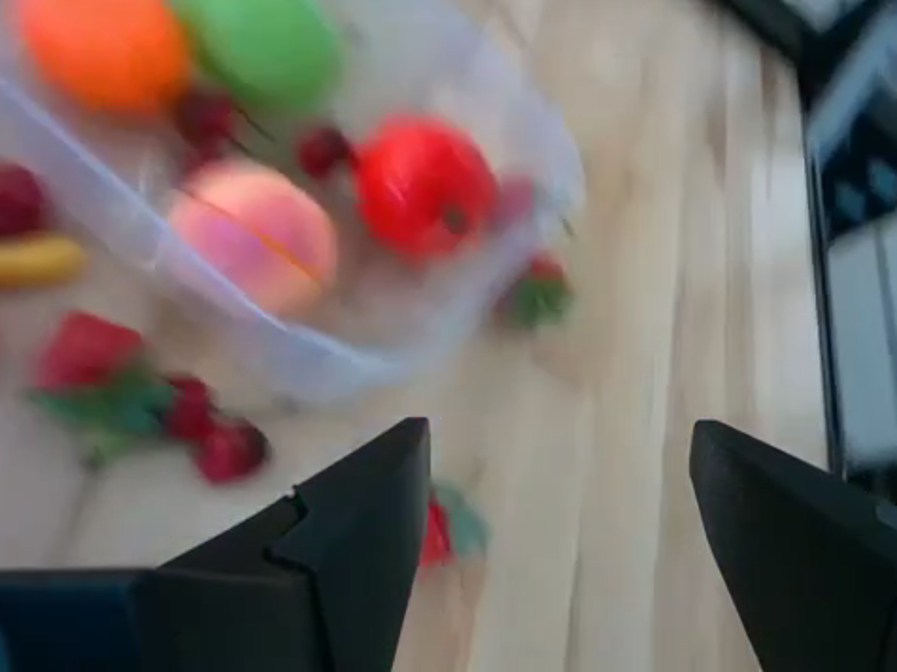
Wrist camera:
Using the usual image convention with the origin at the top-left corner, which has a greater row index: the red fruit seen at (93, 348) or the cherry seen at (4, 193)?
the red fruit

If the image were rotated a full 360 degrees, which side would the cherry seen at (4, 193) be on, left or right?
left

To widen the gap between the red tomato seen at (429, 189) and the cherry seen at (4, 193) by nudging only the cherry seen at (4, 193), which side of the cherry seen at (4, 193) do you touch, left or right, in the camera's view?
right

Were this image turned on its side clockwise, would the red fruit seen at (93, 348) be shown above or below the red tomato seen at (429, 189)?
above

